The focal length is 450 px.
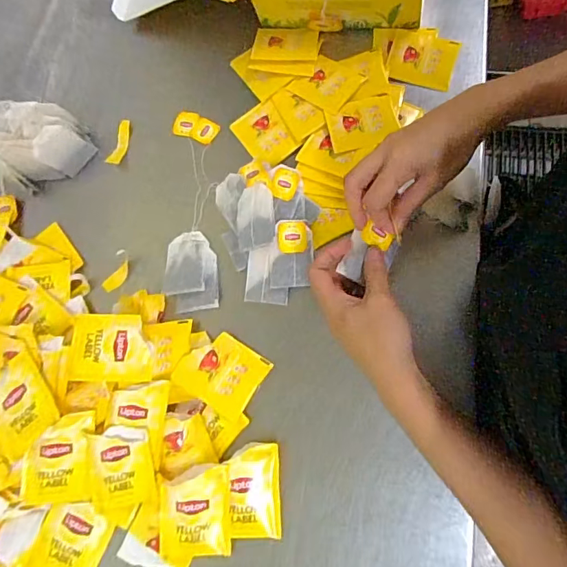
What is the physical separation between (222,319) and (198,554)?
0.18 metres

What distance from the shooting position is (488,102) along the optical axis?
0.993 ft

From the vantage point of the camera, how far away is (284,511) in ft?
1.36

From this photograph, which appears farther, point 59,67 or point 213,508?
point 59,67

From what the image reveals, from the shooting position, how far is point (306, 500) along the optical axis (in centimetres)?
41.3

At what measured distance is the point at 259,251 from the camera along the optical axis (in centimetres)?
43.8

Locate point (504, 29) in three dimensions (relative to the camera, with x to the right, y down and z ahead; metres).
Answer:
(0.682, -0.786, 1.197)

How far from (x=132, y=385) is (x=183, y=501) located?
0.337 feet

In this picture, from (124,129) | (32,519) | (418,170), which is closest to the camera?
(418,170)

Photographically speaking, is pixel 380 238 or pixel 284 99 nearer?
pixel 380 238

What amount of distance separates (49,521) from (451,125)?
0.46 metres

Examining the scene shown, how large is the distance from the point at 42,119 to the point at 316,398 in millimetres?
375

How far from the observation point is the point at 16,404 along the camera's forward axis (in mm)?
446

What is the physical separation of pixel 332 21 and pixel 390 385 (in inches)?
15.00

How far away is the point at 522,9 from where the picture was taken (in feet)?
3.76

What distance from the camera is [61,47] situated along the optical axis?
0.56 m

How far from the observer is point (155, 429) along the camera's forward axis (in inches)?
17.14

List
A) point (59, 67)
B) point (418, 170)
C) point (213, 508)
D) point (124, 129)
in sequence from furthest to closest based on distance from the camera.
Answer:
point (59, 67)
point (124, 129)
point (213, 508)
point (418, 170)

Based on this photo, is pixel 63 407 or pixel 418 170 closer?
pixel 418 170

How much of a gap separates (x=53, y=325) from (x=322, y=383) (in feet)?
0.84

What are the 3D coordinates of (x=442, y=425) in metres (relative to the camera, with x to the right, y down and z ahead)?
(0.109, 0.092, 0.307)

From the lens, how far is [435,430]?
1.006ft

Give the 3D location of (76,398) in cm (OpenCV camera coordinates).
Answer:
(-17.0, 9.2, 44.7)
